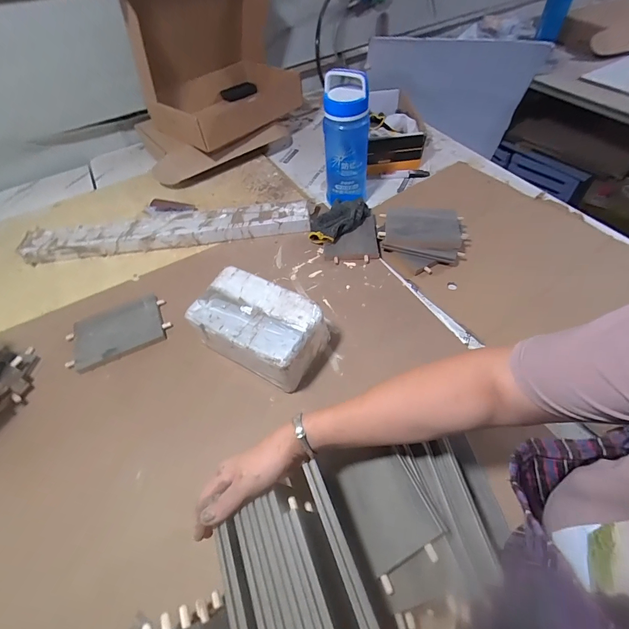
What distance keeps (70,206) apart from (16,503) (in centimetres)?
74.8

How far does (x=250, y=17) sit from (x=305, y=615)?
55.62 inches

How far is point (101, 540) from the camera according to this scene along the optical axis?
465 millimetres

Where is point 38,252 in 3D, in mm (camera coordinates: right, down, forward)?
(-630, -144, 780)

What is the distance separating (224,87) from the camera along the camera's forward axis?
109.9 centimetres

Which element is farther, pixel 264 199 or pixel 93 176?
pixel 93 176

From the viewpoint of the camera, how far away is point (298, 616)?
1.045ft

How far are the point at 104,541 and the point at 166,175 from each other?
0.838 meters

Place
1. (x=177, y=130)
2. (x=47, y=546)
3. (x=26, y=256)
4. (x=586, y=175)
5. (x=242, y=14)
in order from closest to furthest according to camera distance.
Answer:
(x=47, y=546) → (x=26, y=256) → (x=177, y=130) → (x=242, y=14) → (x=586, y=175)

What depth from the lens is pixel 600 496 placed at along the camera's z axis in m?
0.216

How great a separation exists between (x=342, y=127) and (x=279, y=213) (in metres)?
0.230

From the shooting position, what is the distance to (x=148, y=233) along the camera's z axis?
2.579 ft

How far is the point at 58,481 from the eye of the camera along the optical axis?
0.510 metres

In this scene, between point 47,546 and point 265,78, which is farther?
point 265,78

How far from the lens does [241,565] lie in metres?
0.343

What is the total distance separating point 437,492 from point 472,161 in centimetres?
93.2

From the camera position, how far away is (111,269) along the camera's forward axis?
0.782 m

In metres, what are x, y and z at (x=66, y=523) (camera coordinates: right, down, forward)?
(-0.339, 0.285, 0.481)

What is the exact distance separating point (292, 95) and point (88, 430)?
1.159 m

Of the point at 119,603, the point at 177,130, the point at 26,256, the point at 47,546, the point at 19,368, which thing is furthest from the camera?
the point at 177,130

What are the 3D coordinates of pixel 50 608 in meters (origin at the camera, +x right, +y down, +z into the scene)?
(-0.317, 0.352, 0.426)

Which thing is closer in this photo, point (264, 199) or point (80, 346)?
point (80, 346)

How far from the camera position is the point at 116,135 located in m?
1.079
